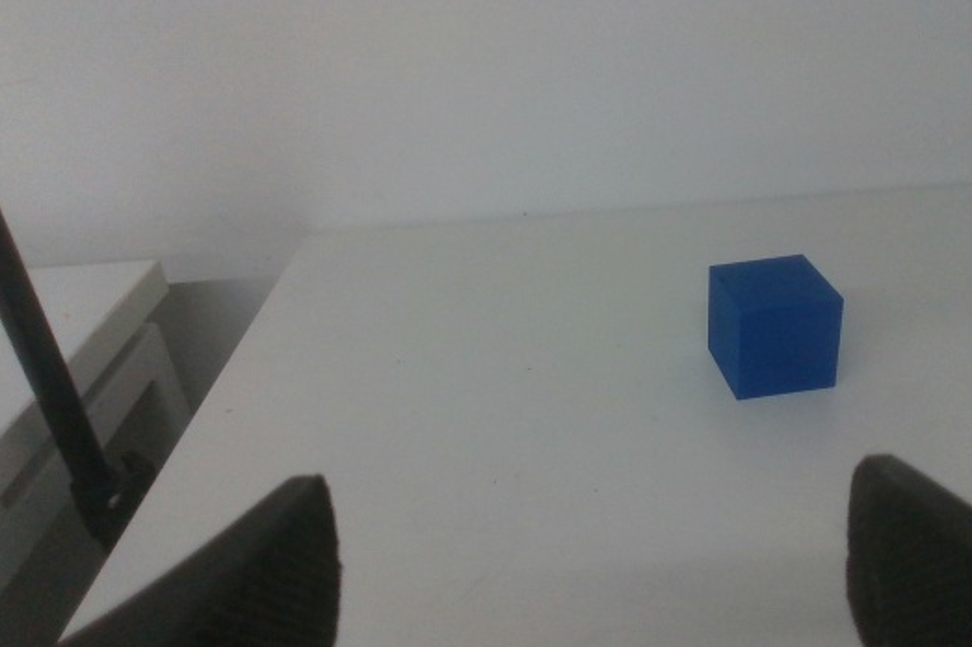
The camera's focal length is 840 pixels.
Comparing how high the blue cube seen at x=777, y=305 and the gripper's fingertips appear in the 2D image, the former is higher.
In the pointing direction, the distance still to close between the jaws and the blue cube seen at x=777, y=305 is 11 inches.
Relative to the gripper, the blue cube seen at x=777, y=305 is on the right.
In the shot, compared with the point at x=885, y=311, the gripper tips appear lower.
